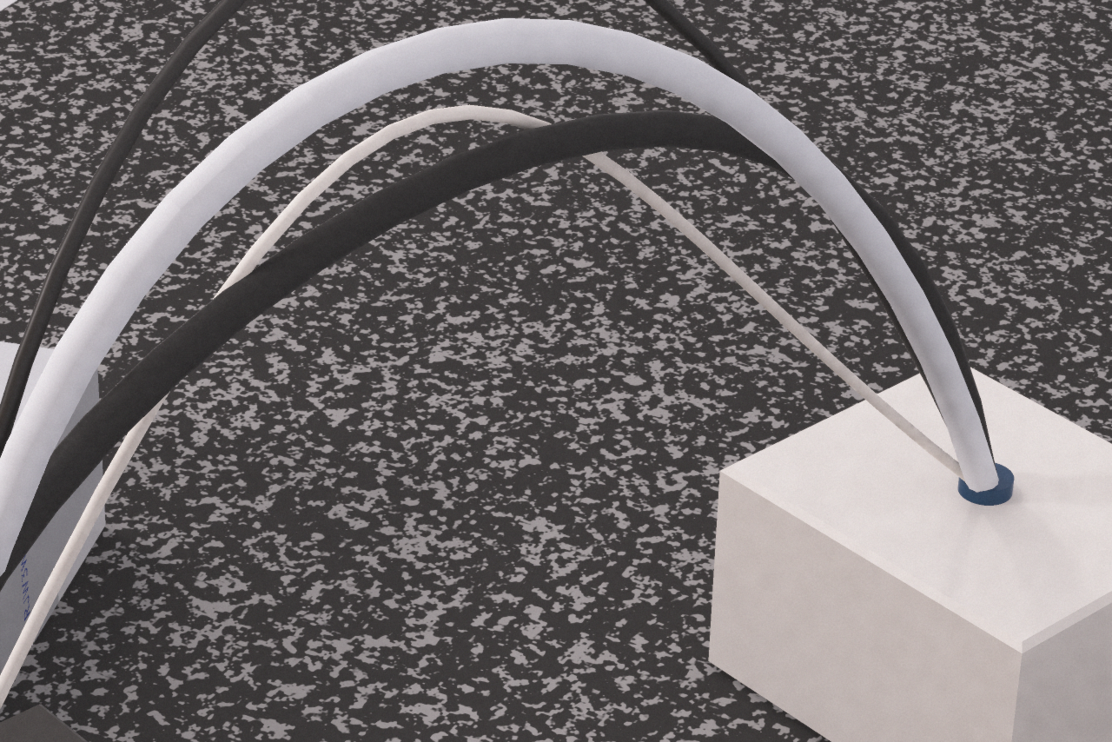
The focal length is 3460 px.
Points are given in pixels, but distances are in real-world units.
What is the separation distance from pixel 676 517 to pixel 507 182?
231 mm

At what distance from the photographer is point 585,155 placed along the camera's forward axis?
2.712ft

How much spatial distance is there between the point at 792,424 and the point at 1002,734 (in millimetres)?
231

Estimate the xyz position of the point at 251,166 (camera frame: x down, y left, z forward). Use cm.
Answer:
(-4.0, 6.0, 67.9)

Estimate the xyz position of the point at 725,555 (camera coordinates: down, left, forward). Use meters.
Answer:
(0.055, -0.050, 1.022)

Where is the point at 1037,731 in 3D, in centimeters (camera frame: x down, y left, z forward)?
(10.0, -13.4, 96.0)

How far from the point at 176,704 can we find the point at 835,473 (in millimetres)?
206

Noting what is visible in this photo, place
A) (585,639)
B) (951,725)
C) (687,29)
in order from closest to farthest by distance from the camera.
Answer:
(687,29) → (951,725) → (585,639)

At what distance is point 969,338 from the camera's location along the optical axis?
1.217m

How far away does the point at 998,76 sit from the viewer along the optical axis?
1394 mm

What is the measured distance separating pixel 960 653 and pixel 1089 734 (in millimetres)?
53

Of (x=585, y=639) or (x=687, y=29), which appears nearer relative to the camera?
(x=687, y=29)

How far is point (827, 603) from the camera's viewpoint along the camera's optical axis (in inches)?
39.11

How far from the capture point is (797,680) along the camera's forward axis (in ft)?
3.334

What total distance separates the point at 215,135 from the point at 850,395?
0.963ft

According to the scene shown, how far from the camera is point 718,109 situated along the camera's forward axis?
78.4 centimetres

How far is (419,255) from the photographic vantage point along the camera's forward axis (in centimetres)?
125.7

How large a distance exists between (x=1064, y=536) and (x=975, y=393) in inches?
1.91

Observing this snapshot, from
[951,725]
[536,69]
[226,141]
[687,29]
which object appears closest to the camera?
[226,141]

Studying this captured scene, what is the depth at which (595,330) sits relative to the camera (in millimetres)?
1215

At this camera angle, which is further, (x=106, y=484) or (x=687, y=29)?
(x=687, y=29)

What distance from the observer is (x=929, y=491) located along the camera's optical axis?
100.1 cm

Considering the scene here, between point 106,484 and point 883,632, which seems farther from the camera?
point 883,632
